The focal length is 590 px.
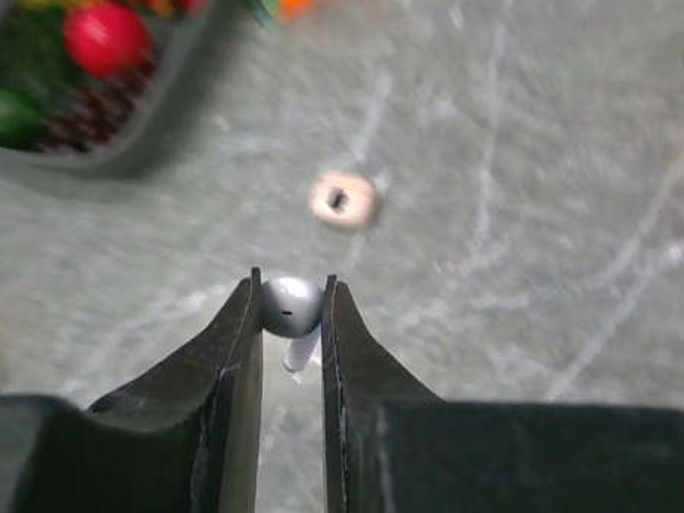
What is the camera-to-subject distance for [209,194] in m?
0.550

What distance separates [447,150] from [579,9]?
0.193 meters

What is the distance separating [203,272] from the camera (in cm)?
52.0

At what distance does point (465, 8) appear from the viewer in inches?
22.65

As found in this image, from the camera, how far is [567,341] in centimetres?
44.3

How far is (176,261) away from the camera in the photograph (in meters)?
0.529

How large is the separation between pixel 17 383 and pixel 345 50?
17.26 inches

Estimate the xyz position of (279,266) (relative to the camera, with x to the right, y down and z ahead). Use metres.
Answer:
(-0.054, 0.008, 0.509)

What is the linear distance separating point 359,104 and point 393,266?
16.9 centimetres

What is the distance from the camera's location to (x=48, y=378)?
510 millimetres

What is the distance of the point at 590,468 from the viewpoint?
1.29 inches

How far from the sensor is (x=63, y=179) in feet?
1.941

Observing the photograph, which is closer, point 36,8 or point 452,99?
point 452,99

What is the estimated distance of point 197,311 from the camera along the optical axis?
507mm

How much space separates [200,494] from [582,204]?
47.0 centimetres

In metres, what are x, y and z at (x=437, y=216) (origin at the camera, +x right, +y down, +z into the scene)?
(0.079, -0.034, 0.498)

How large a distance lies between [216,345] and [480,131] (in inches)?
18.20

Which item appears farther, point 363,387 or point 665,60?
point 665,60

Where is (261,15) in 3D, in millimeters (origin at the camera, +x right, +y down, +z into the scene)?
(-87, -261, 623)

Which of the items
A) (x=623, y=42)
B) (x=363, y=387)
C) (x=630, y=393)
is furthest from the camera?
(x=623, y=42)

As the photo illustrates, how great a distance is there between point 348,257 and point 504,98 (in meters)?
0.202

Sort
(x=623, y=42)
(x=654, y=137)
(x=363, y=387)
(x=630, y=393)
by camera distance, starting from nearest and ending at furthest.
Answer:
1. (x=363, y=387)
2. (x=630, y=393)
3. (x=654, y=137)
4. (x=623, y=42)
